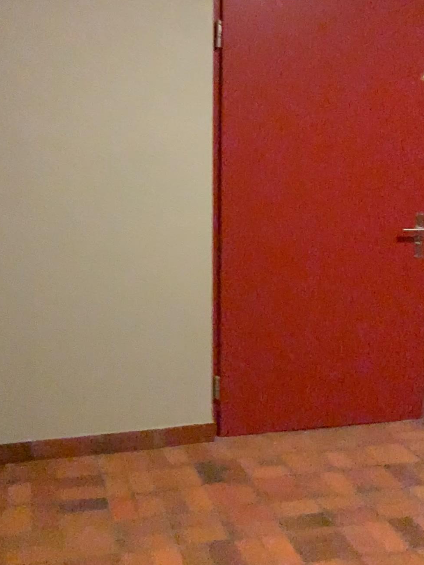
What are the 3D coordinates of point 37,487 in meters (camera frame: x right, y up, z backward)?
(-0.72, -0.85, -2.86)

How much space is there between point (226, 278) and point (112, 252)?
1.86 ft

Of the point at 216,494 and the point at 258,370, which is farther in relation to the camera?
the point at 258,370

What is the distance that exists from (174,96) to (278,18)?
60cm

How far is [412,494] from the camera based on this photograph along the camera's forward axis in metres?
2.91

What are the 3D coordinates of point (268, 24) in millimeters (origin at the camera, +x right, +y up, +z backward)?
(256, 1158, -3089)

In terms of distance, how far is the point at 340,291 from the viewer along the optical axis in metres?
3.47

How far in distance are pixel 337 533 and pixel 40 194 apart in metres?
1.81

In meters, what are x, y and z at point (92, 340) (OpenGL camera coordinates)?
(-0.54, -0.27, -3.15)

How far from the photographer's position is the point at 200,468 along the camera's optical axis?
309 centimetres

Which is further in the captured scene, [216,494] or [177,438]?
[177,438]

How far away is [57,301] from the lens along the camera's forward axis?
3068 mm

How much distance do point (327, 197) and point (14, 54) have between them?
1.57 m

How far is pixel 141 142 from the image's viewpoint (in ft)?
9.91

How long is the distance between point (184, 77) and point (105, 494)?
5.91 feet

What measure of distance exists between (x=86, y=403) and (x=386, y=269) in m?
1.61

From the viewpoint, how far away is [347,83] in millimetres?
3253

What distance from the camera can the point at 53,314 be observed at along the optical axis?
308 centimetres

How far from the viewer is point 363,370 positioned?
3587 mm

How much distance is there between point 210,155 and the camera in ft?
10.3
